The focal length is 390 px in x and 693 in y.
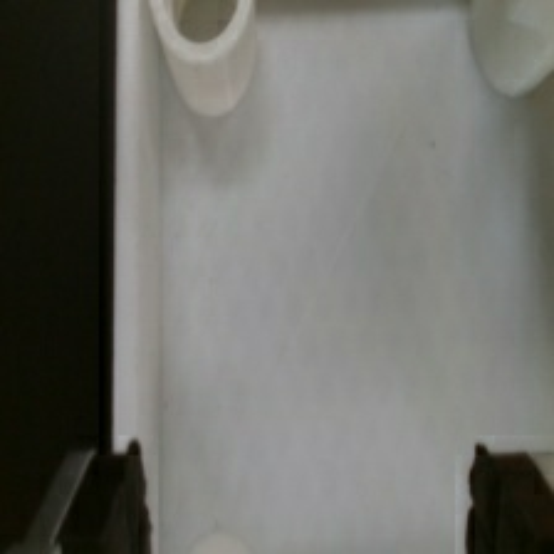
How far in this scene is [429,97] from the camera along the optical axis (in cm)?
15.2

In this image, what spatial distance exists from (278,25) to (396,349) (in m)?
0.083

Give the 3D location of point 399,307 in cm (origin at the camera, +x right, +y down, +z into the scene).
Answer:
(4.4, 0.7, 14.6)

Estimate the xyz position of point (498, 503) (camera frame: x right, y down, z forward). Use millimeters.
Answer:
(41, 25, 75)

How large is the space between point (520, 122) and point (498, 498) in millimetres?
109

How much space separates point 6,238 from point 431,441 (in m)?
0.160

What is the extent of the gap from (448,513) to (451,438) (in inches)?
0.58

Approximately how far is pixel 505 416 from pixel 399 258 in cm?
5.0

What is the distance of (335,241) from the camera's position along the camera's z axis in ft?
0.481

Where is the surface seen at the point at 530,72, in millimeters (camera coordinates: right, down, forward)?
(93, -42, 145)

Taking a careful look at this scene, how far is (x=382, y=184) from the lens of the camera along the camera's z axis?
149 mm

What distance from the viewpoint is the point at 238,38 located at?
0.412ft

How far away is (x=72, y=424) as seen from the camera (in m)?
0.139

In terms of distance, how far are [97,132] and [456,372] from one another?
0.467 feet

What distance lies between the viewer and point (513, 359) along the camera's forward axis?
0.145 m

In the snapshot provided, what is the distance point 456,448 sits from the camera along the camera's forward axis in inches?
5.60

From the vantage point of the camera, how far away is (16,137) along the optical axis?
0.146 m

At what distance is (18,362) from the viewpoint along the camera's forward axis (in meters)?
0.140
